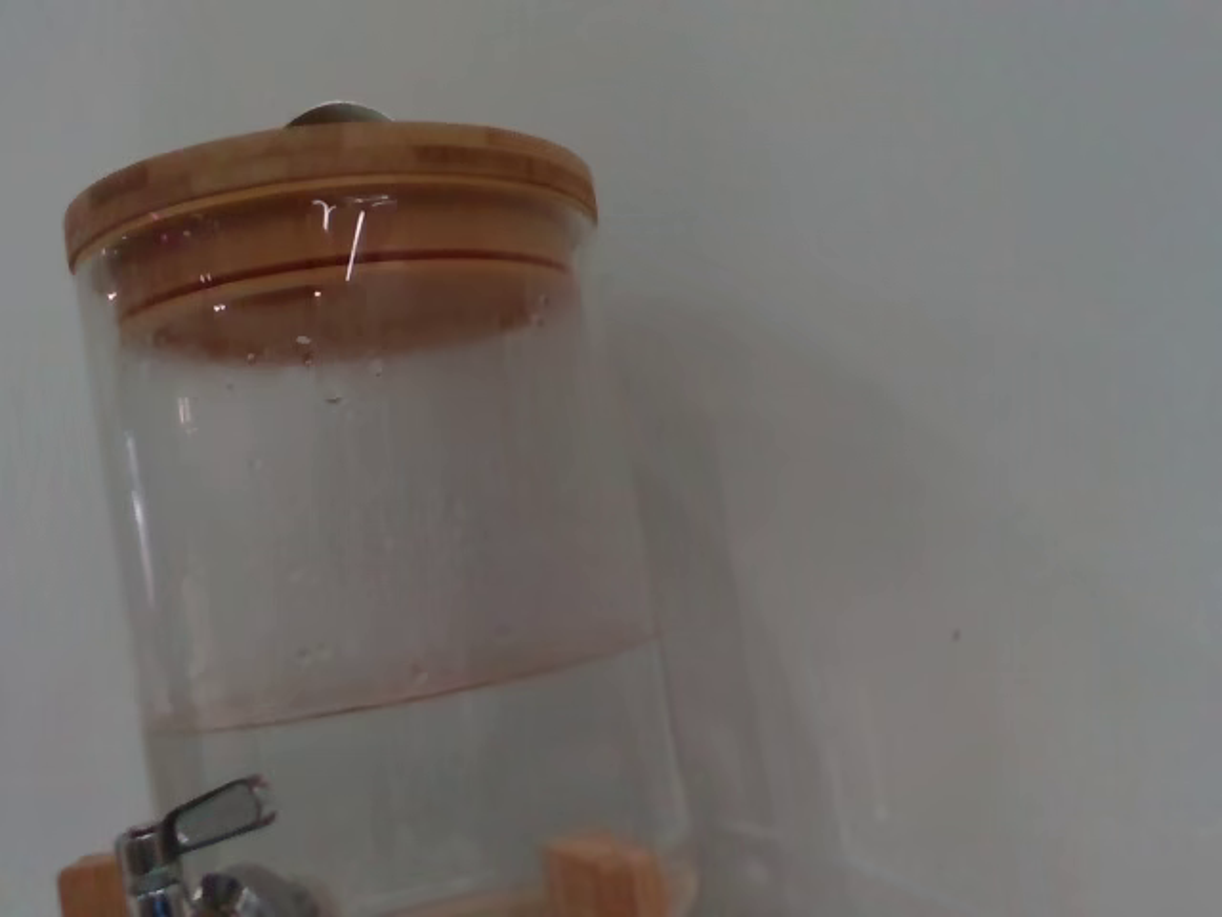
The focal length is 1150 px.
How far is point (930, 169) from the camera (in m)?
0.386
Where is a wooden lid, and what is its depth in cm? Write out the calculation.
Position in the image: (319, 157)
Edge pixels: (68, 208), (579, 159)
Size in pixels = sqrt((579 - 68)^2 + (208 - 159)^2) = 513 px
True size ≈ 13.3 cm
Distance from the camera = focal length * true size / size in pixels = 1150 * 13.3 / 513 = 29.8 cm
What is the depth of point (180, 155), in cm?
27.4
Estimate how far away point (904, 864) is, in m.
0.395
